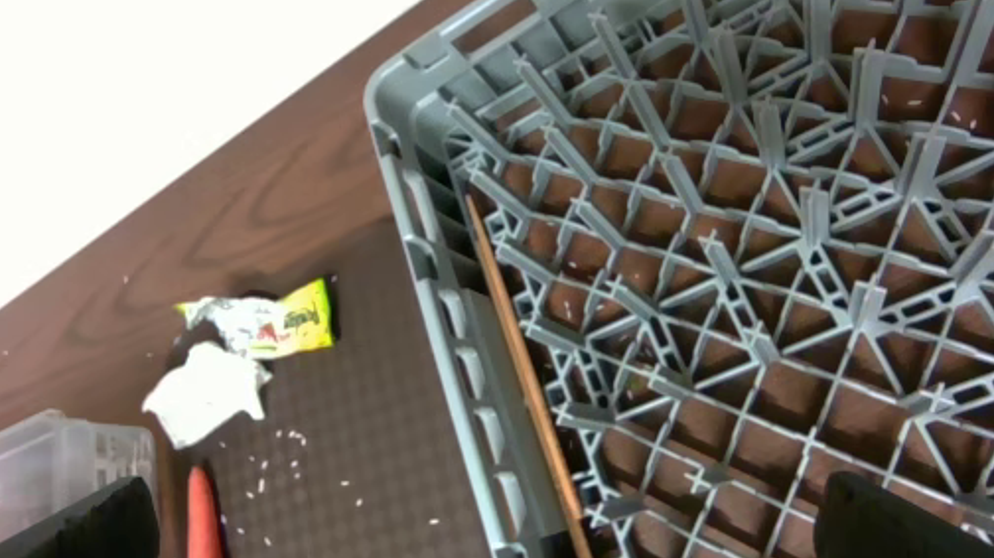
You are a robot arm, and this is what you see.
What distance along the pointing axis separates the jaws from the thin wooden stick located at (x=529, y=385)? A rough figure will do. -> roughly 0.29 m
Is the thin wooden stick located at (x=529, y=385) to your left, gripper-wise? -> no
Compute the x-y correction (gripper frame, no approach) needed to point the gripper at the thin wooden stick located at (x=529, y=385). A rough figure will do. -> right by 0.02 m, then down by 0.16 m
